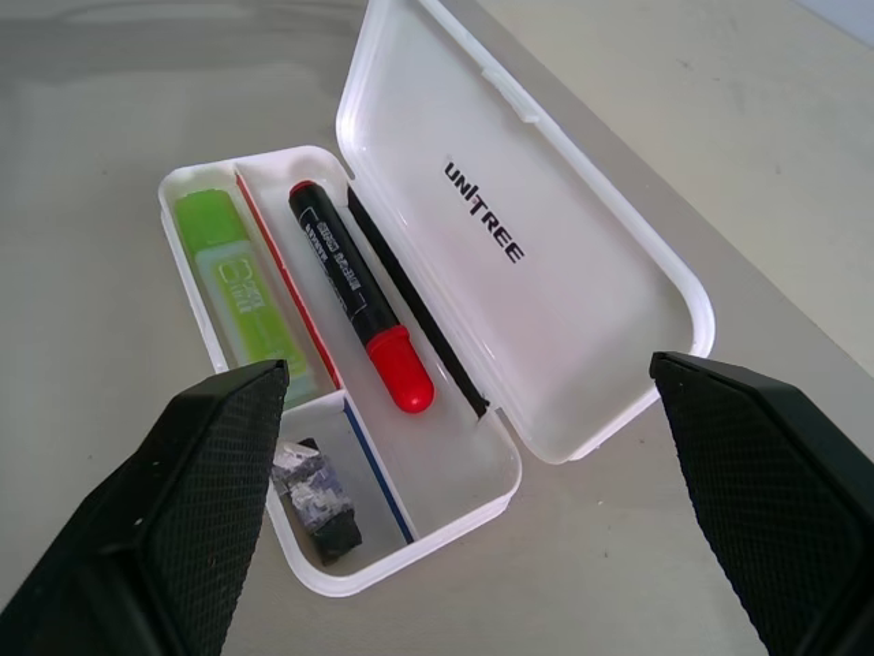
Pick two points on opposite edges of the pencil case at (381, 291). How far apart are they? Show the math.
Physical size ≈ 19.4 cm
Edges: (263, 153), (520, 453)
Size in the image = √((520 - 263)² + (453 - 153)²) = 395 px
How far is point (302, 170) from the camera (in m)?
0.284
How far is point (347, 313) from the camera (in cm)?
23.5
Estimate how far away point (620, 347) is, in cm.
17.4
